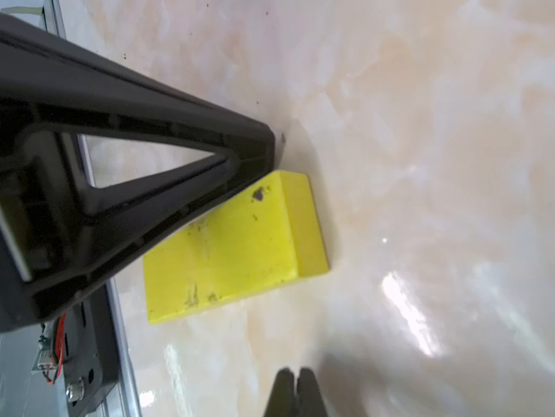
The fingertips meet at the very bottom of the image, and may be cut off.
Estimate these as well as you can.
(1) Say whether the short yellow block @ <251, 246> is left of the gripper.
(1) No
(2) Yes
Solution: 2
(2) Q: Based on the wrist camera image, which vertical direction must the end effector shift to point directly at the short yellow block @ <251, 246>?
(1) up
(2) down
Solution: 1
